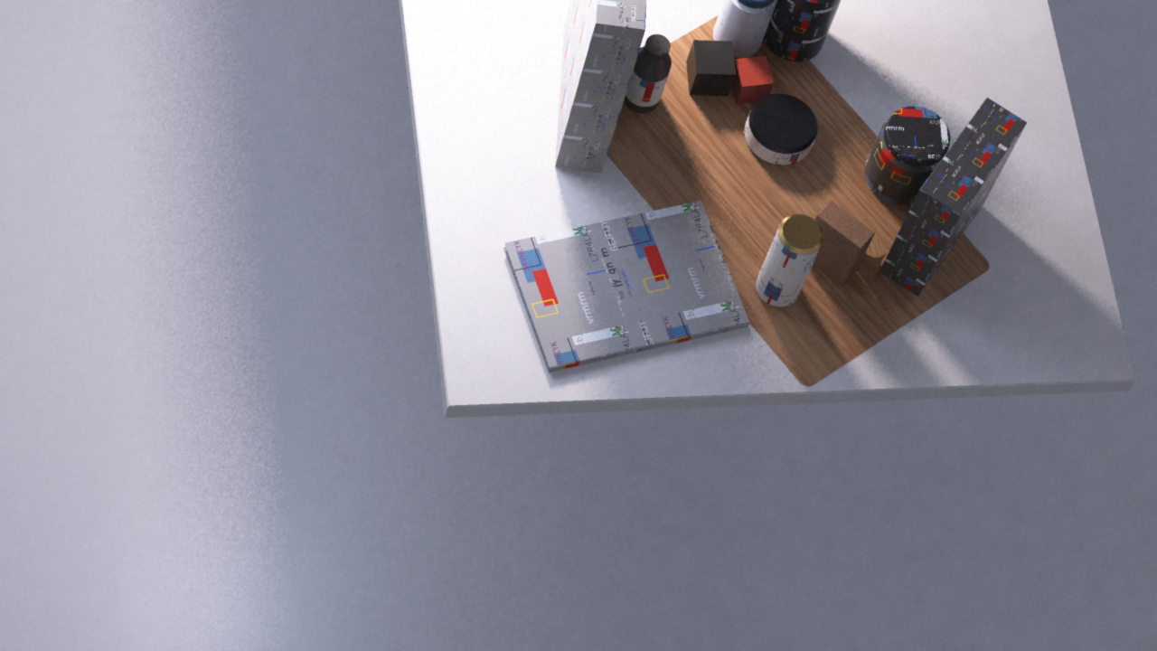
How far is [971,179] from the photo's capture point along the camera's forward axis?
341.6 centimetres

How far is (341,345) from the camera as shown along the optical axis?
14.001ft

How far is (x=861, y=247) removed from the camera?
136.53 inches

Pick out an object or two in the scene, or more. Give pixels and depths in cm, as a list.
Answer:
- book [625,286]: 348.9 cm
- cube [710,68]: 360.9 cm

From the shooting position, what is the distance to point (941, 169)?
3.416 meters

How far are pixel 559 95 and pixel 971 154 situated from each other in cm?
50.9

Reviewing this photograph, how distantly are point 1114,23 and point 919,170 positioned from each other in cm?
132.4

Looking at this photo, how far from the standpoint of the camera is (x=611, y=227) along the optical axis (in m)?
3.524

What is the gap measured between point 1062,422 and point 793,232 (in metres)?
1.110

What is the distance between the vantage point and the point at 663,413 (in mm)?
4296

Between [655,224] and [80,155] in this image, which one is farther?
[80,155]

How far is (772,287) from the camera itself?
137.15 inches

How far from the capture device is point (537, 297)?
136.39 inches

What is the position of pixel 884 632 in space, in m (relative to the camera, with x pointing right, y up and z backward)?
(0.427, -0.428, -4.185)

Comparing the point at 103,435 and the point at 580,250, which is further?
the point at 103,435

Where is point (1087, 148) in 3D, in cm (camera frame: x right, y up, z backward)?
(78.7, 27.3, -463.1)

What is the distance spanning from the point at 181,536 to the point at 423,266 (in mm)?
555
